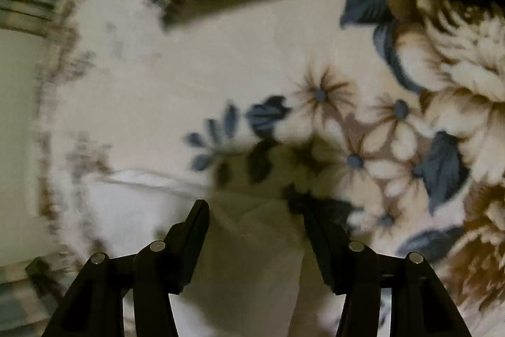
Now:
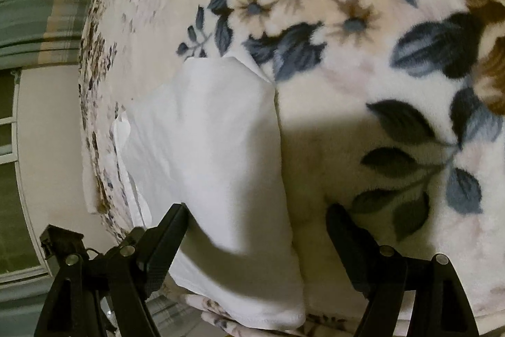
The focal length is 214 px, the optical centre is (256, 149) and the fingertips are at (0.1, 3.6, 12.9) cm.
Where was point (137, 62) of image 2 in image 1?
[121, 103]
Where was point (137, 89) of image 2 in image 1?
[116, 138]
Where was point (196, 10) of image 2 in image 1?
[224, 104]
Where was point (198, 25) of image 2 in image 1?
[226, 129]
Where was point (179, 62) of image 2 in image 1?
[187, 155]
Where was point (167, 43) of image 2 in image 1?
[169, 114]
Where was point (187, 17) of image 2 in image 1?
[207, 102]
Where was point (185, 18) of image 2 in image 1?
[202, 99]
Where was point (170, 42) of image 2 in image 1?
[174, 117]
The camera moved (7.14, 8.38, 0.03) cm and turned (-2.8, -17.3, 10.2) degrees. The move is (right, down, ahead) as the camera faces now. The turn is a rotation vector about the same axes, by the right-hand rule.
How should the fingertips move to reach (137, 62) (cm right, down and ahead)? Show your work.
Match in image 1: (121, 103)
Lens distortion: too large to triangulate
Estimated depth ≈ 25.5 cm
Right of the camera ≈ -17.2 cm
Down from the camera ≈ -12.6 cm
Offset = (right, down, depth) - fingertips = (-17.2, -12.6, 25.5) - (0.1, 3.6, 12.9) = (-17.3, -16.2, 12.6) cm
If I closed now, would that point be between the fingertips? no
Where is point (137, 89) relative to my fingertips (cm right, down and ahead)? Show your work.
Match in image 1: (116, 138)
Lens distortion: noticeable, but triangulation still works here
Without the rotation = (116, 138) rotated by (2.8, 17.3, -10.2) degrees = (194, 146)
Parallax in x = 194 - 137 = 57 px
Pixels from centre = 194 - 256 = -62 px
Depth = (focal length · move right - pixels from centre · move ahead) / parallax = (214 · 7.14 - (-62) · 0.03) / 57 = (1527.96 - (-1.86)) / 57 = 1529.82 / 57 = 26.8 cm
Right of the camera ≈ -17.5 cm
Down from the camera ≈ -8.8 cm
Offset = (right, down, depth) - fingertips = (-17.5, -8.8, 26.8) - (0.1, 3.6, 12.9) = (-17.6, -12.4, 13.9) cm
If I closed now, would that point be between the fingertips? no
